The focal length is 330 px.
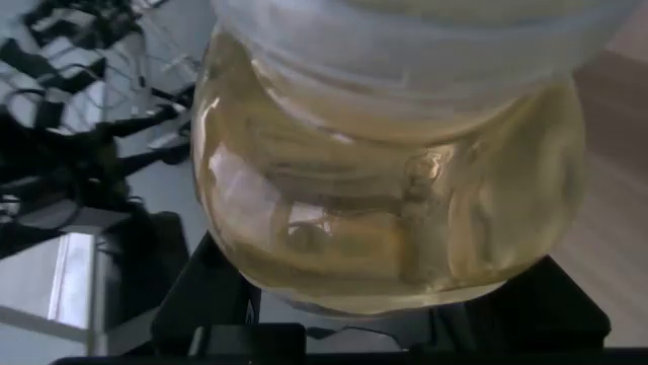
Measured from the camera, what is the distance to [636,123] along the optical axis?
0.520 meters

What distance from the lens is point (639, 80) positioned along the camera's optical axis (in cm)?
56.6

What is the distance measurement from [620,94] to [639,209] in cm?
23.6

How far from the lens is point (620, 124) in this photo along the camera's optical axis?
528 mm

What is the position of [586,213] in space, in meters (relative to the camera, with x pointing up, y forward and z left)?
(-0.047, 0.463, -0.375)

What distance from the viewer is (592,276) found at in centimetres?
41.6

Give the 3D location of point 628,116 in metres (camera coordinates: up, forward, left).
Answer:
(0.105, 0.532, -0.498)

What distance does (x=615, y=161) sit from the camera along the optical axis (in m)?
0.494

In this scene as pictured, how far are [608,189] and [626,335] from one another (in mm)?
204

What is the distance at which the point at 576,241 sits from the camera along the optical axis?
1.465 feet

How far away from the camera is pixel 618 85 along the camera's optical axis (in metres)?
0.575

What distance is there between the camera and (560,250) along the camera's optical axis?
1.465 ft

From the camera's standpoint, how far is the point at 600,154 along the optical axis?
1.669 feet

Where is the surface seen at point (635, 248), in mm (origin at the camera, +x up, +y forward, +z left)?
(-87, 417, -400)
